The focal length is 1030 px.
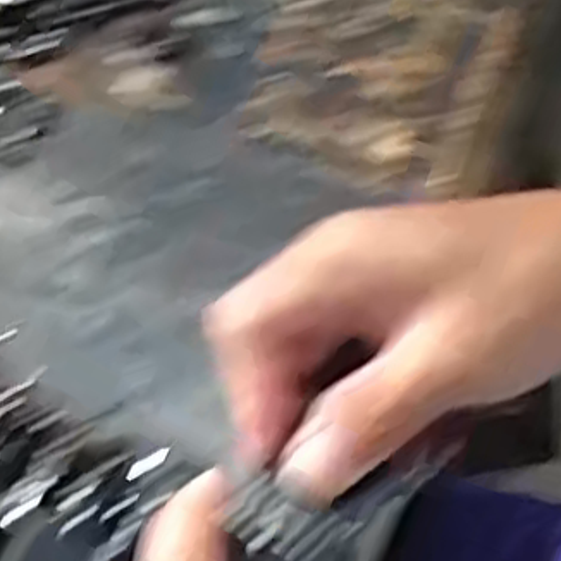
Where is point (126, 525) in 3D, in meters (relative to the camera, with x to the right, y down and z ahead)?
(-0.065, 0.104, 0.455)

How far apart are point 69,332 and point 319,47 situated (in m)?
0.229

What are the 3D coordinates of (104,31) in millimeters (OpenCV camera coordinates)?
(-110, -156, 642)

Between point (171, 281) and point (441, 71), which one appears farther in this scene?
point (441, 71)

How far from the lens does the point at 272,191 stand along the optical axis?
1.849 feet

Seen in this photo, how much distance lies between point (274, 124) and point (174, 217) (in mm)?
83

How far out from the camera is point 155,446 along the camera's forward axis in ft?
1.580

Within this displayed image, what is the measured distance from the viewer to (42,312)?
534 mm

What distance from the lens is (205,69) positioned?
2.034ft

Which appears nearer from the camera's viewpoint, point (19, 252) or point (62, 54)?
point (19, 252)

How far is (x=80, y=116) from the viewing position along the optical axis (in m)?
0.606

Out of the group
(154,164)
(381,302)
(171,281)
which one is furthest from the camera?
(154,164)

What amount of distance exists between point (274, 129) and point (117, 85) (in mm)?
105

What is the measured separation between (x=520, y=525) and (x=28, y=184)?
13.32 inches

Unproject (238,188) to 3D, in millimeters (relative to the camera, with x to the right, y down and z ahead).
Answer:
(-23, -51, 568)

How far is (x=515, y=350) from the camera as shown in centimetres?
29.5

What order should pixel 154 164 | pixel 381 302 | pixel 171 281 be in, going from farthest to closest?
1. pixel 154 164
2. pixel 171 281
3. pixel 381 302

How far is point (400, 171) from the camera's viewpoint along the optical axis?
55.0 centimetres

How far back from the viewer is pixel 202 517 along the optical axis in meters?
0.285

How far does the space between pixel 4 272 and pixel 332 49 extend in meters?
0.230

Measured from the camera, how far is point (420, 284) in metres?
0.290

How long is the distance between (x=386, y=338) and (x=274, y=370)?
33 millimetres
